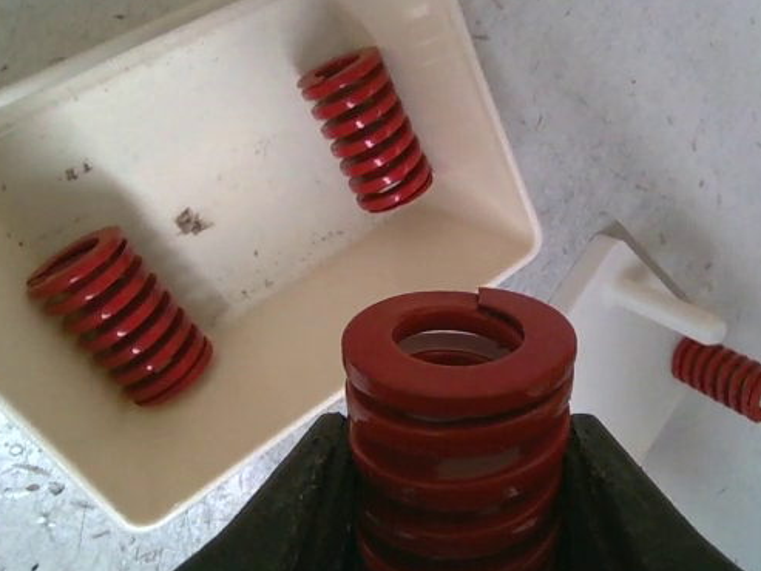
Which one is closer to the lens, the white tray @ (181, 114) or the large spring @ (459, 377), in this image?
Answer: large spring
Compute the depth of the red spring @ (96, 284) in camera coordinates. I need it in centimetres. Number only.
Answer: 17.0
